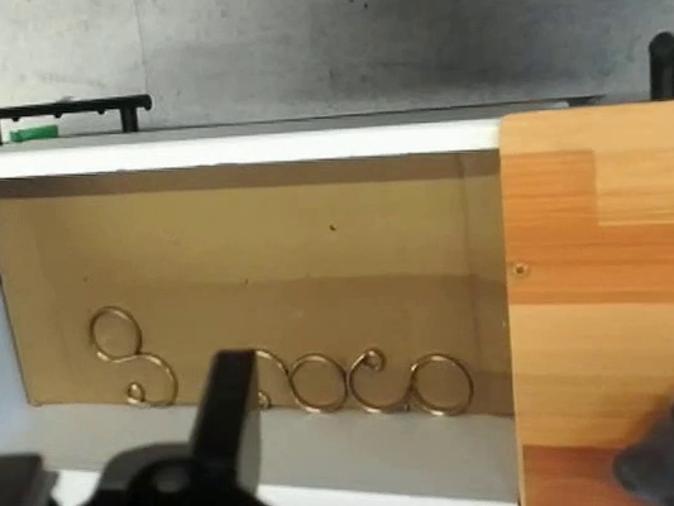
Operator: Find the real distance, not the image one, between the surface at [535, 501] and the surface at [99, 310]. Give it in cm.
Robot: About 30 cm.
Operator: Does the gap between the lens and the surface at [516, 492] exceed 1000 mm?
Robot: no
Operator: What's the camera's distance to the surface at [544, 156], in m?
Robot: Roughly 0.37 m from the viewpoint.
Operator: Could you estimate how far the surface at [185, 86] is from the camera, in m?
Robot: Approximately 1.09 m.
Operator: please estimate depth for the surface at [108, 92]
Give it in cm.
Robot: I'd say 113 cm.
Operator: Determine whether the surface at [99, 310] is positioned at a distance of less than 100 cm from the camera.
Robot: yes
